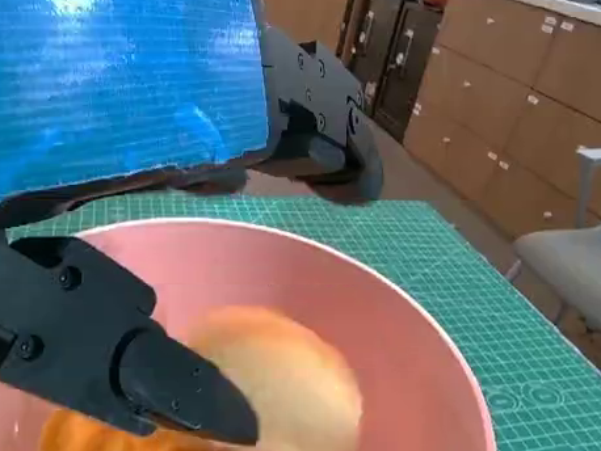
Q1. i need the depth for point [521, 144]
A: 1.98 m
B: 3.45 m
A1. A

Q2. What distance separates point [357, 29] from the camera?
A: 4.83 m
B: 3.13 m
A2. B

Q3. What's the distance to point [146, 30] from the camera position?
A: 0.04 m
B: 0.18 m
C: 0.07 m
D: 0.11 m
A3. C

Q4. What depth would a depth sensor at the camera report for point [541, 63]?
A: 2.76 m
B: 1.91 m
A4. B

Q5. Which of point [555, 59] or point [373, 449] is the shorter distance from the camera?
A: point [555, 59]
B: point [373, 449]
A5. B

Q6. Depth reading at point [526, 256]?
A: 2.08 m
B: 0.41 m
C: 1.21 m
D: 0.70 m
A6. C

